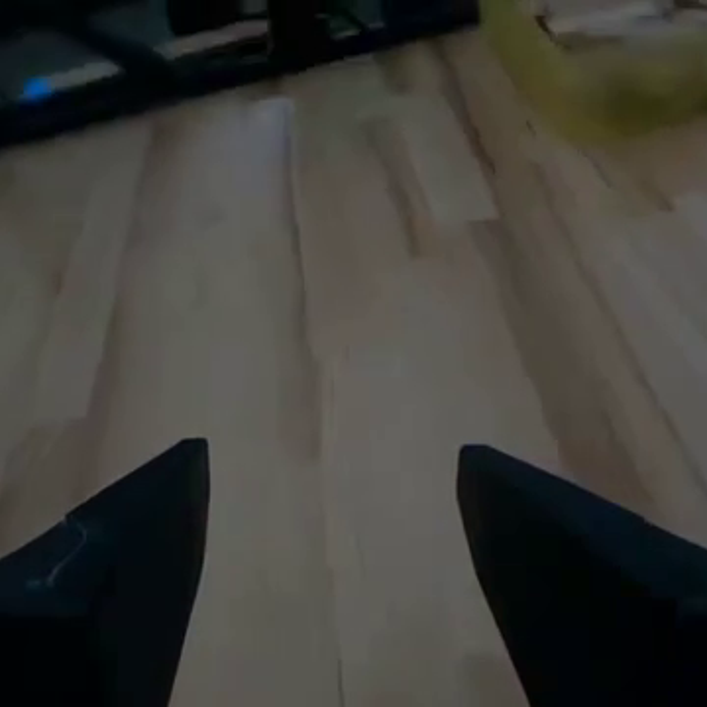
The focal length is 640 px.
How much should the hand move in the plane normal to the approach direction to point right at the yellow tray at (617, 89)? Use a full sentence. Relative to where the gripper currently aims, the yellow tray at (617, 89) lies 21.2 cm right and 7.4 cm up.
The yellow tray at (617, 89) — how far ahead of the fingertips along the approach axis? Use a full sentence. The gripper's remaining advance to be level with the yellow tray at (617, 89) is 36.2 cm.
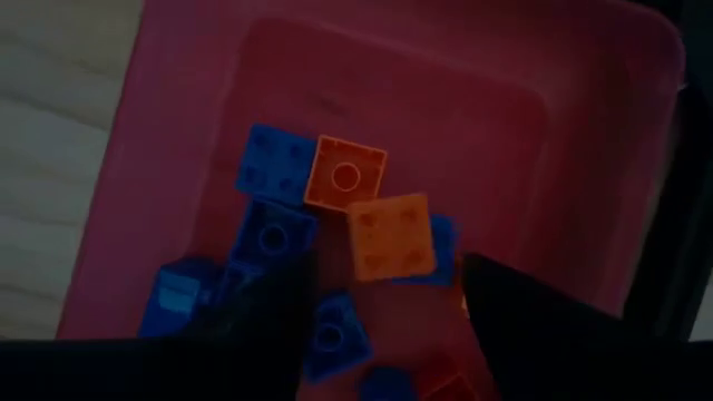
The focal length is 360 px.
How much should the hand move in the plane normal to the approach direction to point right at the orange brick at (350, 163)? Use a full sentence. Relative to where the gripper currently aims, the orange brick at (350, 163) lies 1.5 cm left and 1.3 cm up.
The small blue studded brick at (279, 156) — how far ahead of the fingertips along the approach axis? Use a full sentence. The gripper's remaining advance to be level with the small blue studded brick at (279, 156) is 6.9 cm.
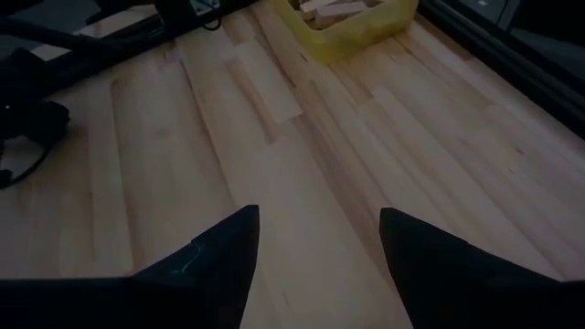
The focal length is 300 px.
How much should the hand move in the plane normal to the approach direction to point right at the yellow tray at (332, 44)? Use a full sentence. Relative to where the gripper currently aims, the yellow tray at (332, 44) lies 4.2 cm right and 6.9 cm up.
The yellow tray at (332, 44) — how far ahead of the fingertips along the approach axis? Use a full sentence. The gripper's remaining advance to be level with the yellow tray at (332, 44) is 36.7 cm.
